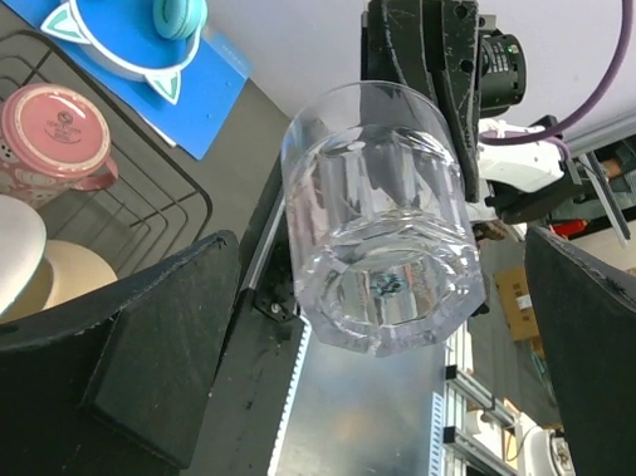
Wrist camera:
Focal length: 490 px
Is it at most 500 millimetres in a straight line from the gripper's fingertips to the white plate at [5, 227]? Return a boolean.

true

In the camera image, which side of the pink mug is the hand on: right or left?

right

Picture the gripper moving 80 millimetres forward the way it points: would its fingertips end up short of the pink mug? Return a boolean.

true

In the image, should the white plate at [5, 227] move up or down to reach the pink mug?

up

